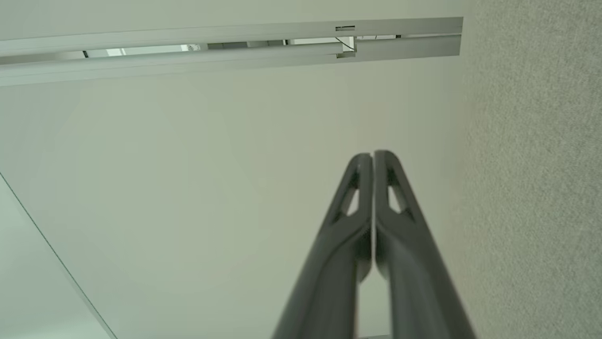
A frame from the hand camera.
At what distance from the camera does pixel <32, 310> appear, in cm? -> 120.6
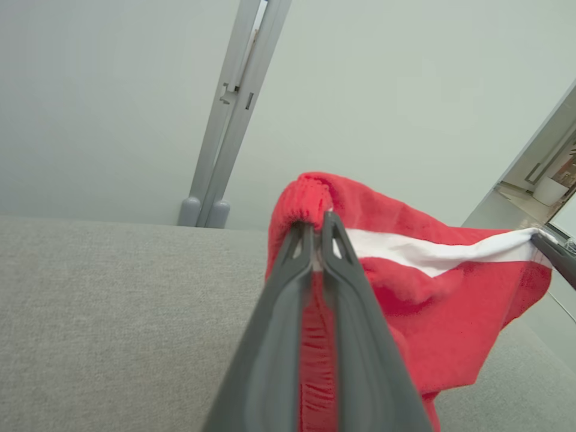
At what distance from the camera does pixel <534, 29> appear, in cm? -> 68.5
